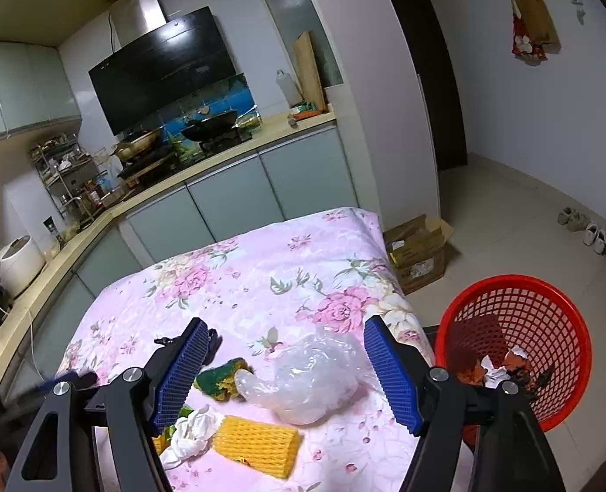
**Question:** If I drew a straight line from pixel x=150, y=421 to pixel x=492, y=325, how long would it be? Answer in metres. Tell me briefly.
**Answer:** The direct distance between pixel x=150, y=421 and pixel x=492, y=325 works out to 0.42 m.

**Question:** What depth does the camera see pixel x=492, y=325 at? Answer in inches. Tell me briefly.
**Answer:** The distance between the lens and pixel x=492, y=325 is 12 in.

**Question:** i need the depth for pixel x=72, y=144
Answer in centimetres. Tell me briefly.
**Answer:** From where the picture was taken, pixel x=72, y=144 is about 116 cm away.

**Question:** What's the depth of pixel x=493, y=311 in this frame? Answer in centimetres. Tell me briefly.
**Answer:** The z-distance from the camera to pixel x=493, y=311 is 30 cm.

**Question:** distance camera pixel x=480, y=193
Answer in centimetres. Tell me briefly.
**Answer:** From the lens, pixel x=480, y=193 is about 160 cm away.

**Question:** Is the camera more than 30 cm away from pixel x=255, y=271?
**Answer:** Yes

